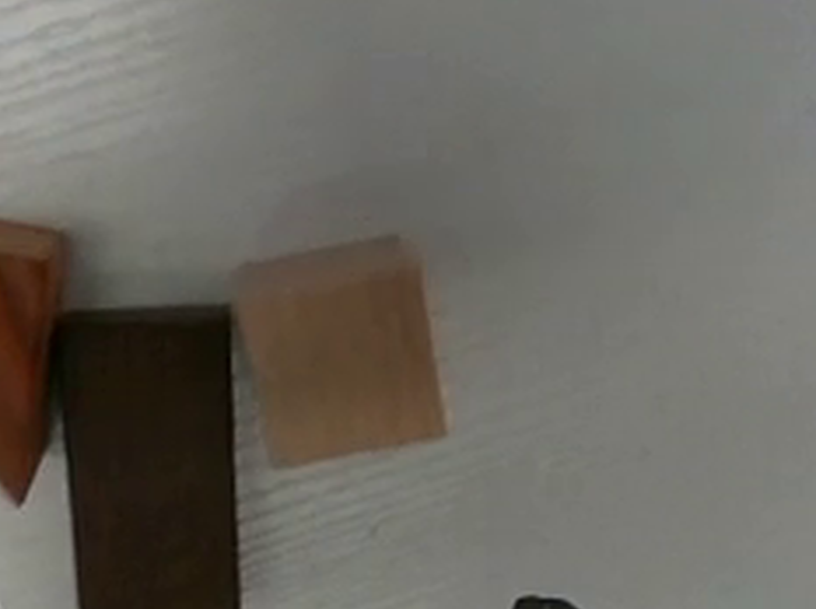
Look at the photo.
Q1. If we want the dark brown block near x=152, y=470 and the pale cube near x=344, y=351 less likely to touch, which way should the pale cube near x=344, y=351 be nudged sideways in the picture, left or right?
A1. Right.

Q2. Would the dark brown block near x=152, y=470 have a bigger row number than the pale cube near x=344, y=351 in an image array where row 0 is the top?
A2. Yes.

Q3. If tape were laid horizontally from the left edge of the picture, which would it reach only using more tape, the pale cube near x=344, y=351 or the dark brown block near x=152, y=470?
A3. The pale cube.

